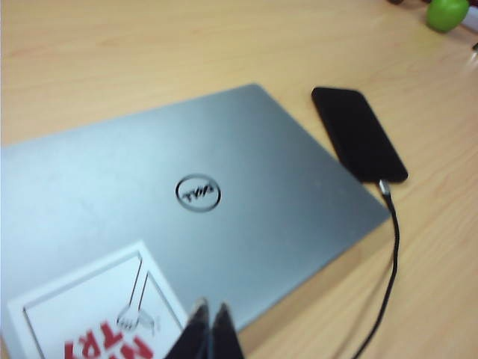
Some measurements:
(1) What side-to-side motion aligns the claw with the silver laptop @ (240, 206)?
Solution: 3 mm to the right
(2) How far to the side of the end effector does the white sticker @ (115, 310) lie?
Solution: 77 mm to the left
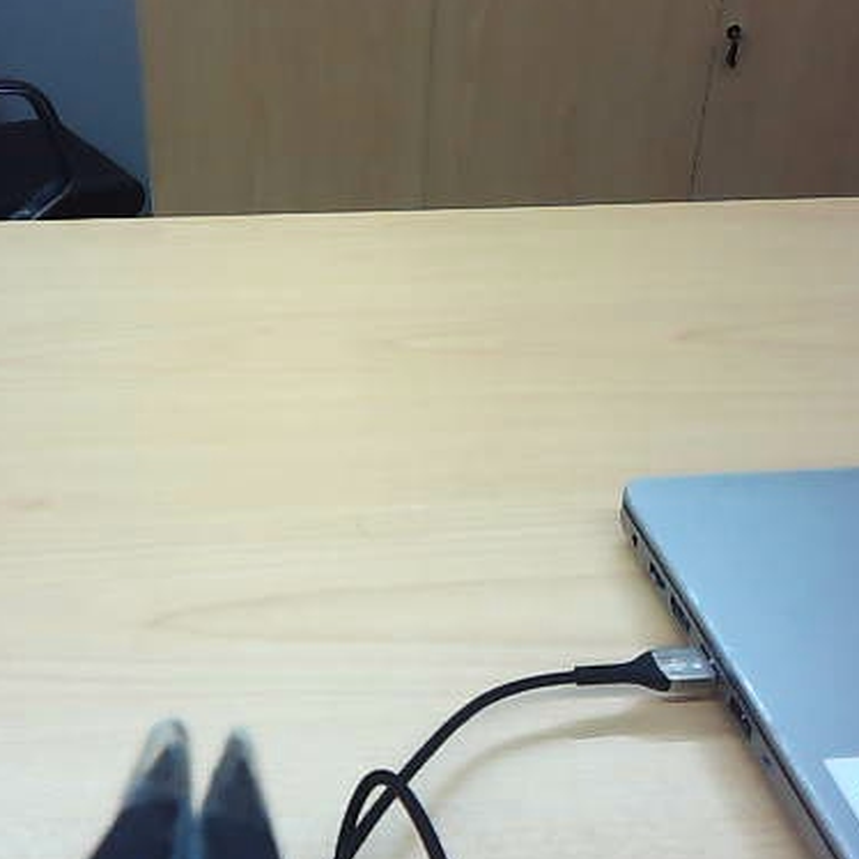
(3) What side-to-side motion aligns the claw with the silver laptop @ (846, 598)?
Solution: 177 mm to the right
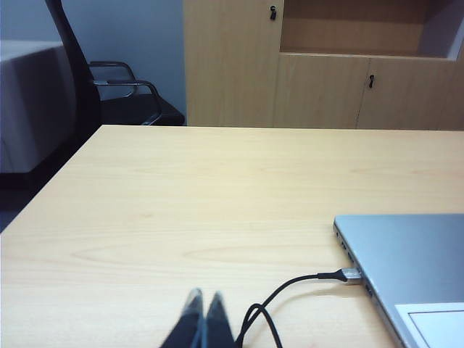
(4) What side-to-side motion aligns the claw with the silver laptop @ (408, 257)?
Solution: 176 mm to the right
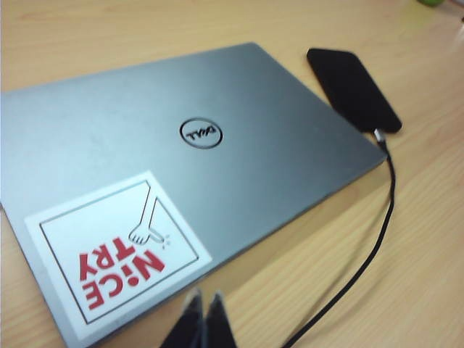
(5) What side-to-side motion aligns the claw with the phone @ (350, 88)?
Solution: 153 mm to the right
